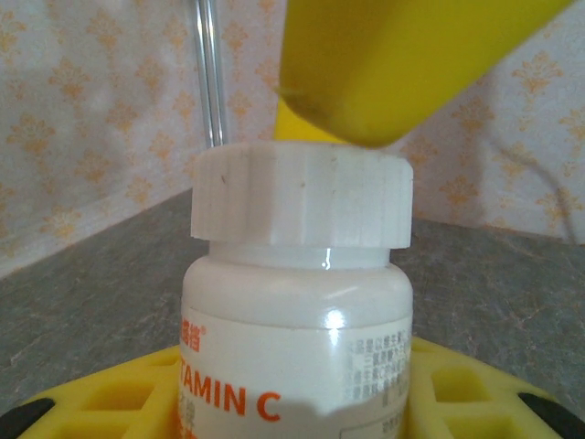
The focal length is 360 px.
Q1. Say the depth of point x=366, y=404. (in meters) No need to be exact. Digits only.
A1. 0.05

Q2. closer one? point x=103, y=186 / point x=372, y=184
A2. point x=372, y=184

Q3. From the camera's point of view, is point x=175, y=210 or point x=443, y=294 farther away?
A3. point x=175, y=210

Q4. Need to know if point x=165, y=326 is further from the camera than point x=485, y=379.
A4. yes

